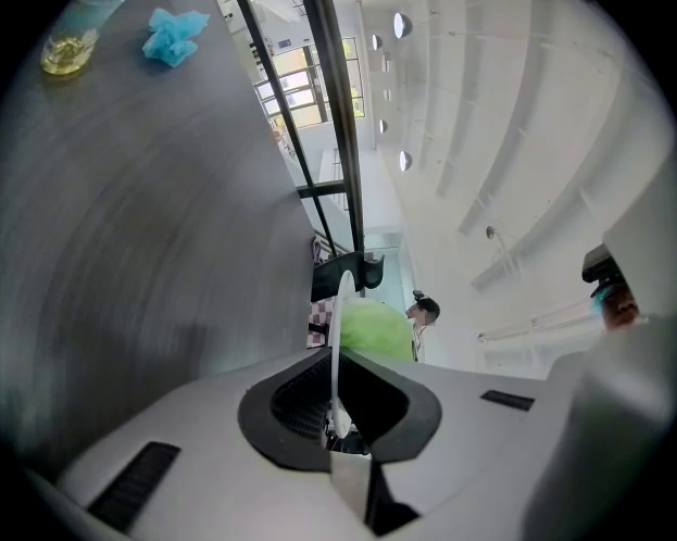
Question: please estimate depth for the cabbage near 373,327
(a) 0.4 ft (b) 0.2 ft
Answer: a

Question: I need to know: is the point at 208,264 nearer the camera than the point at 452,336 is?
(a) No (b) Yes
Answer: b

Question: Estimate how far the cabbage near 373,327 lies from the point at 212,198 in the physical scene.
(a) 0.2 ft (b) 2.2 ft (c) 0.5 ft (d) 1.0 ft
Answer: d

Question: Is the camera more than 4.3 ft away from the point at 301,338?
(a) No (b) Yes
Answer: a

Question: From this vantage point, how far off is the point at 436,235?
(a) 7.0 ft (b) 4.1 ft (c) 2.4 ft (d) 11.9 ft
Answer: d

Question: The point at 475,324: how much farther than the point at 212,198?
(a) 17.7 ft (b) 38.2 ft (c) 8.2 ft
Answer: c

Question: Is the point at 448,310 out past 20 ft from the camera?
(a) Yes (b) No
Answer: b

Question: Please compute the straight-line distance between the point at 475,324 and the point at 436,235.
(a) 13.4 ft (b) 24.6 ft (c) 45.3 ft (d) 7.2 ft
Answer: d

